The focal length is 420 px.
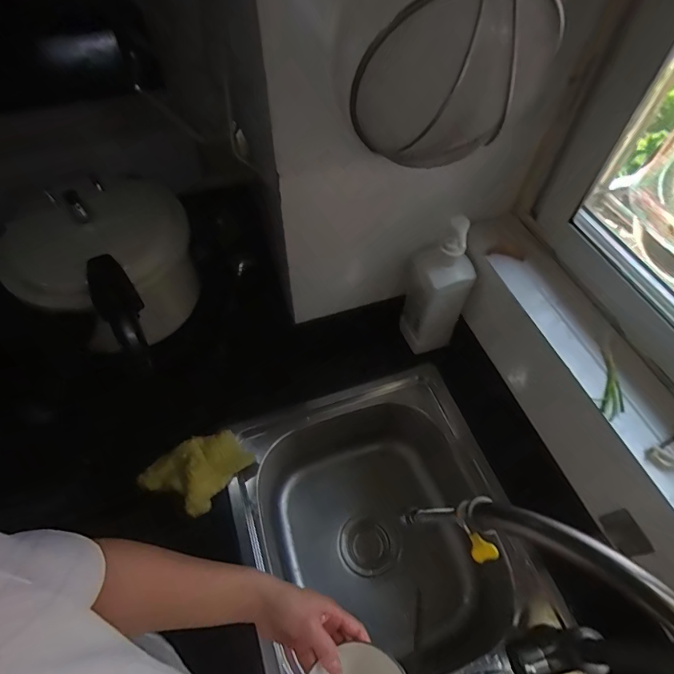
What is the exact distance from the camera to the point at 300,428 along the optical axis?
0.760 metres

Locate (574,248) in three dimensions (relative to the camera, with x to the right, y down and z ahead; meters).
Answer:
(0.335, -0.125, 0.596)

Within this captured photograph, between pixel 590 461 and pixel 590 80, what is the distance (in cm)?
50.5

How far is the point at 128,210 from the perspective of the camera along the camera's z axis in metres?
0.692

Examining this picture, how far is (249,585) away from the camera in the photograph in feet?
1.489

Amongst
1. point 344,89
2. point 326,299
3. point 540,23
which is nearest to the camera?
point 540,23

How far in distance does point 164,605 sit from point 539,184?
72.0cm

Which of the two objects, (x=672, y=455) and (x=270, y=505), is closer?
(x=672, y=455)

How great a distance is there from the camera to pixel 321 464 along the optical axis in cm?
87.9

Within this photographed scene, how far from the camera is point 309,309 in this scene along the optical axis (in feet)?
2.459

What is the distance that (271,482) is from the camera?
799mm

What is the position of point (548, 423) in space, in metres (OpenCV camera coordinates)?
(0.322, 0.132, 0.643)

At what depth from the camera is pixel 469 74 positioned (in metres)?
0.375

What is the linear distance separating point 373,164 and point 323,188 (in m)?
0.073

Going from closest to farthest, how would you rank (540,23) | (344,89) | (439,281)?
(540,23) < (344,89) < (439,281)

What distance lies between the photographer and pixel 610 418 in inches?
19.22

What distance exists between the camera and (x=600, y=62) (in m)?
0.495

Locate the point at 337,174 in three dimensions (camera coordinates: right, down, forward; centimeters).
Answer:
(0.0, -20.9, 54.4)

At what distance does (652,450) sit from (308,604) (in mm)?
417

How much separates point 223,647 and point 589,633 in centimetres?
48.0

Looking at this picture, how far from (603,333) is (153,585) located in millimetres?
634

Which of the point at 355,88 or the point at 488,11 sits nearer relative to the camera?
the point at 488,11

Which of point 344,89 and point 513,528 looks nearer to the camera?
point 513,528
